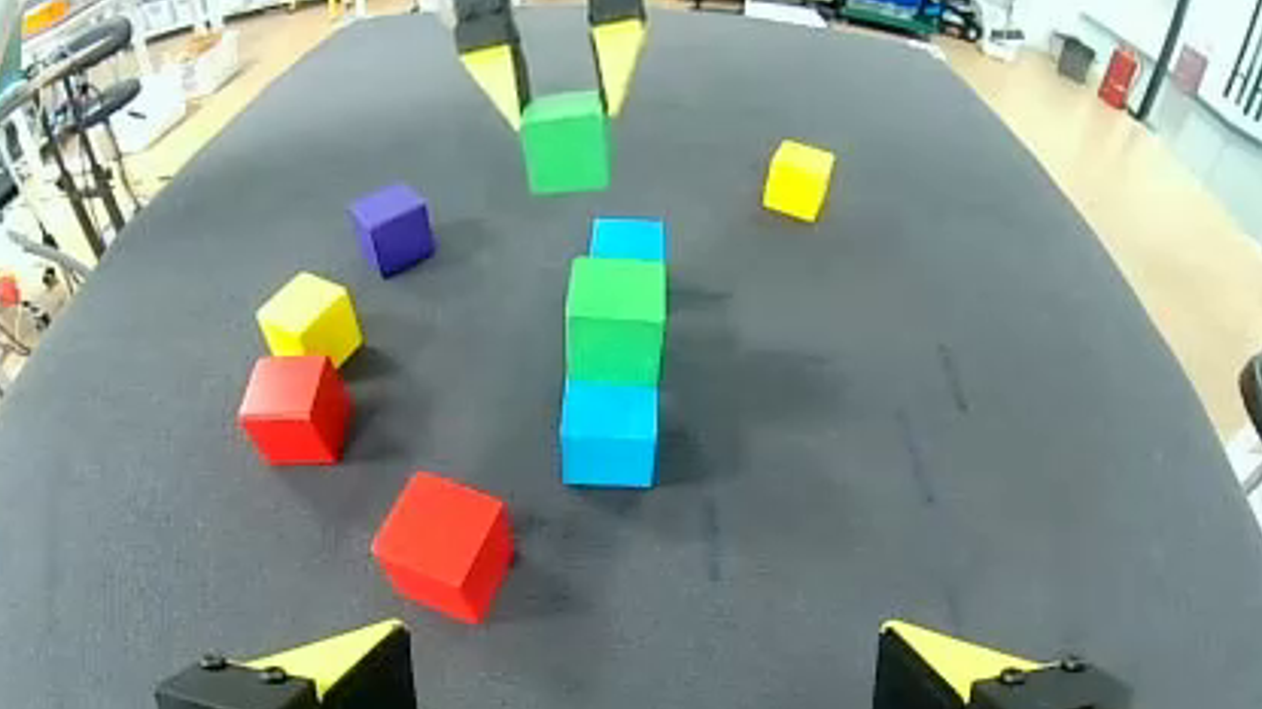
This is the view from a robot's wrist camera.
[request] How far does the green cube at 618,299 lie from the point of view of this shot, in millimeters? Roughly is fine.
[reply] 192 mm
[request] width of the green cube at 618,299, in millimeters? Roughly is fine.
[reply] 29 mm
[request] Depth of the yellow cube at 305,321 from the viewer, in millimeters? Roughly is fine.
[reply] 218 mm
